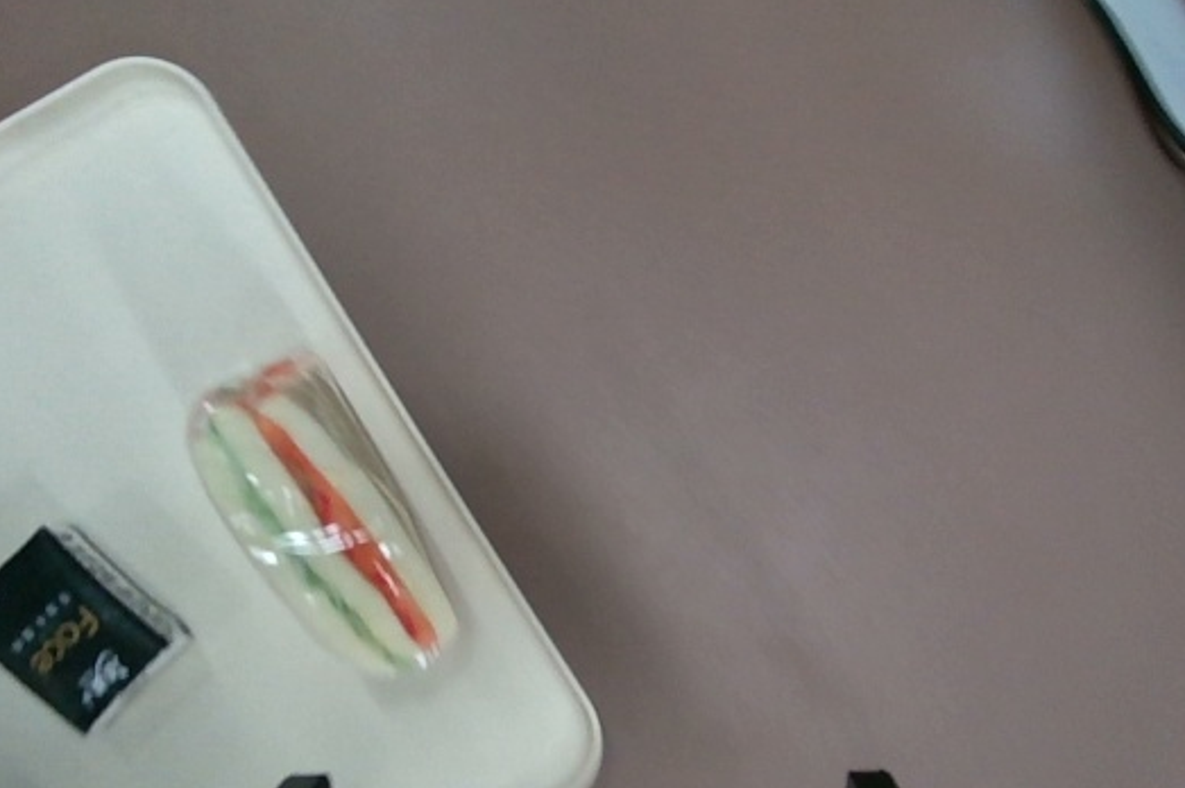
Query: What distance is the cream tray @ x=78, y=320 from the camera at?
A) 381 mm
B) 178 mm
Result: A
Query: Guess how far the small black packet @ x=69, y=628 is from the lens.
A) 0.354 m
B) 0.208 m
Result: A
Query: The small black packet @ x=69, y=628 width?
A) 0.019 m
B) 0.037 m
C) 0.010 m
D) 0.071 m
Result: D
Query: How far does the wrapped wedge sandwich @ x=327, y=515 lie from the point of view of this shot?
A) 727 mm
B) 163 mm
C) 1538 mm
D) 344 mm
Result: D
